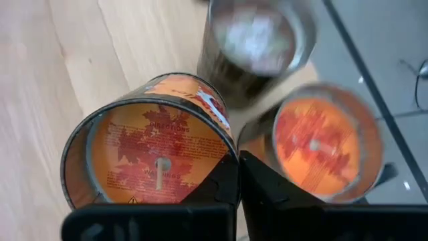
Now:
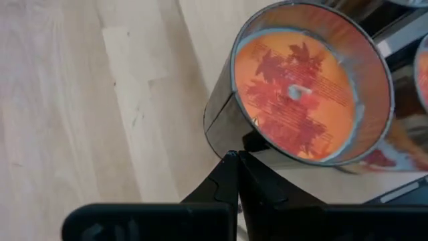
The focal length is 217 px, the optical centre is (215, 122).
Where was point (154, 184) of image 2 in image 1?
hidden
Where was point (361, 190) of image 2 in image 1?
hidden
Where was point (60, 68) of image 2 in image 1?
[28, 102]
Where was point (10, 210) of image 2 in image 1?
out of view
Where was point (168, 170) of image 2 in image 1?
hidden
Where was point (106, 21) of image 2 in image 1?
[67, 50]
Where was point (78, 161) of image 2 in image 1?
[55, 188]
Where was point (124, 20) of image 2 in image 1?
[84, 47]
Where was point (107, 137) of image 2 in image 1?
hidden
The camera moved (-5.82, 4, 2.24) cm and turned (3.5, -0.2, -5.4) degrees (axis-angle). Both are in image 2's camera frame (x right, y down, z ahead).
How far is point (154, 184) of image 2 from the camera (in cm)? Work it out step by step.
Same point in image 1: hidden, so can't triangulate
Depth ≈ 29.0 cm
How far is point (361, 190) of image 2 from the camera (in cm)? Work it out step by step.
Same point in image 1: hidden, so can't triangulate
Depth ≈ 17.9 cm
